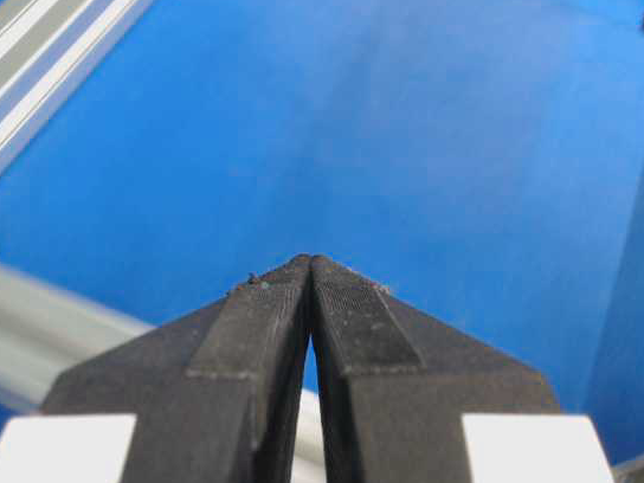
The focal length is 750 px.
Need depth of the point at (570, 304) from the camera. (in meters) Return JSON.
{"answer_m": 0.259}
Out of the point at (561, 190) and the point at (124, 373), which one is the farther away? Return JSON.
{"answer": "point at (561, 190)"}
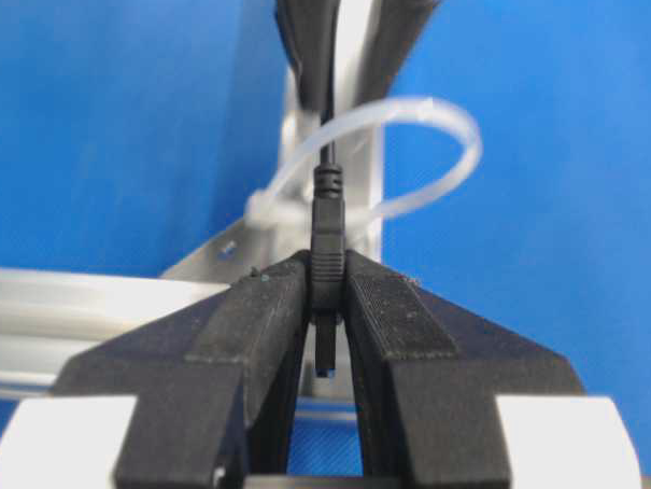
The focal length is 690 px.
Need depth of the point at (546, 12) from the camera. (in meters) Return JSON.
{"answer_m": 0.270}
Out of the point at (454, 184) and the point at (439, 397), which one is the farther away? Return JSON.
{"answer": "point at (454, 184)"}
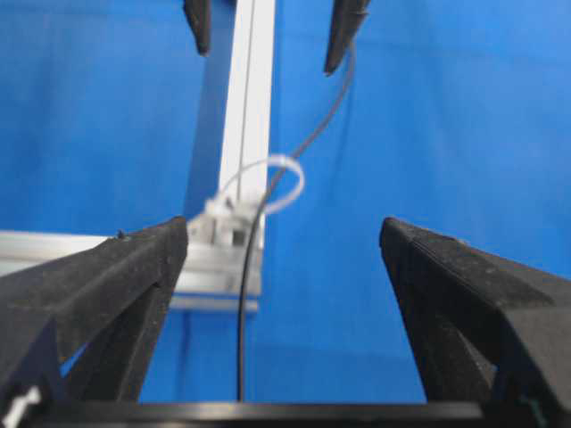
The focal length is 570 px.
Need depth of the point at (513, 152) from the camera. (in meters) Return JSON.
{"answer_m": 0.445}
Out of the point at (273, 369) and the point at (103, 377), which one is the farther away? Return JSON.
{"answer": "point at (273, 369)"}
